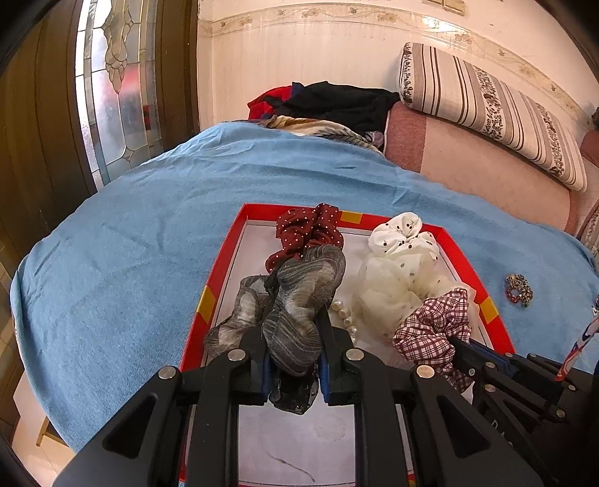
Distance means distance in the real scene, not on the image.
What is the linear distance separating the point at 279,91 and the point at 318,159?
48.0cm

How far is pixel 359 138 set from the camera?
0.560 meters

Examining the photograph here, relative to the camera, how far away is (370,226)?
0.880ft

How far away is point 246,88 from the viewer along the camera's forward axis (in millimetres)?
837

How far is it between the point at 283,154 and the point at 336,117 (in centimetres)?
25.6

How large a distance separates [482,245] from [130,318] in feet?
1.536

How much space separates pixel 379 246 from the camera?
8.40 inches

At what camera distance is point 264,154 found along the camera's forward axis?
478 millimetres

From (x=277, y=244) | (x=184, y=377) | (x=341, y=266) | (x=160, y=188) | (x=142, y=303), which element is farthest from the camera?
(x=160, y=188)

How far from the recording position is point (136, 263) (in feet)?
0.686

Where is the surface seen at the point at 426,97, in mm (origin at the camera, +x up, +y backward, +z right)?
(382, -412, 322)

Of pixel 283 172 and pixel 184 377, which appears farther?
pixel 283 172

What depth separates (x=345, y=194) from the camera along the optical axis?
0.367 meters

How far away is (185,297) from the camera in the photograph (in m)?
0.187

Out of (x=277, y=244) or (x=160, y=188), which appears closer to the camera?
(x=277, y=244)

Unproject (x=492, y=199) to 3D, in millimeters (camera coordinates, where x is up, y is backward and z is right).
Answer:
(146, -468, 556)

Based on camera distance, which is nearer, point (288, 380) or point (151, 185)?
point (288, 380)

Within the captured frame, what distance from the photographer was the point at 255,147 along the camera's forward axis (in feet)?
1.635

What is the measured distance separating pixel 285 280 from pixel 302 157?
42.5cm

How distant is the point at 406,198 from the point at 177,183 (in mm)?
404

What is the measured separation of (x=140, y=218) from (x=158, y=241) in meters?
0.077

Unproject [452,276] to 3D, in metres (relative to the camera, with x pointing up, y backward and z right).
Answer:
(-0.031, -0.227, 0.183)

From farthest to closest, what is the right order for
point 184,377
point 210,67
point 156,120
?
point 210,67
point 156,120
point 184,377
